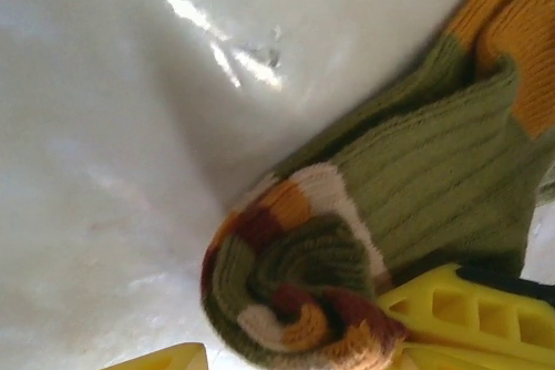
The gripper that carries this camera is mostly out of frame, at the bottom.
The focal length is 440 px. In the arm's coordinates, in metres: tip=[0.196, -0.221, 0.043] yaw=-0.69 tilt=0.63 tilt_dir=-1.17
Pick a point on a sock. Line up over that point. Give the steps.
Sock: at (513, 111)
Where the gripper would land: (240, 274)
Error right in the picture ≈ 0.078 m
Error up in the picture ≈ 0.029 m
Picture right, in the arm's axes = (cos(yaw), sin(yaw)) = (cos(-0.69), sin(-0.69)) = (0.771, -0.637)
Picture up, in the arm's axes = (-sin(yaw), cos(yaw)) = (0.637, 0.771)
Move = error right * picture right + error up * picture up = 0.078 * (0.771, -0.637) + 0.029 * (0.637, 0.771) = (0.079, -0.027) m
Goal = tip + move = (0.196, -0.221) + (0.079, -0.027) = (0.275, -0.248) m
Length of the move = sqrt(0.079^2 + (-0.027)^2) = 0.083 m
Lined up before moving (within 0.02 m)? 0.083 >= 0.02, so no
